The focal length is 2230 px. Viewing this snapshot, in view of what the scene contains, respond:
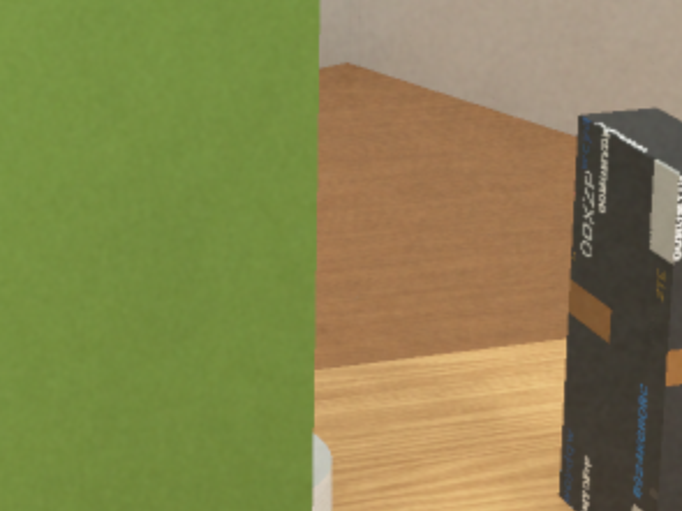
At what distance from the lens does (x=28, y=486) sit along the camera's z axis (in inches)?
26.83

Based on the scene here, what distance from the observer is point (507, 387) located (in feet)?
3.67

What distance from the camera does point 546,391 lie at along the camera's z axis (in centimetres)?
111.4

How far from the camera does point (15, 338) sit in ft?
2.17

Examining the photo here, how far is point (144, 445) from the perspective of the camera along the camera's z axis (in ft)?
2.35

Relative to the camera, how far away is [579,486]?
980mm

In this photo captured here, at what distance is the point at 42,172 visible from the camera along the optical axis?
654mm

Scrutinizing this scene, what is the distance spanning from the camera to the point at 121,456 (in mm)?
709
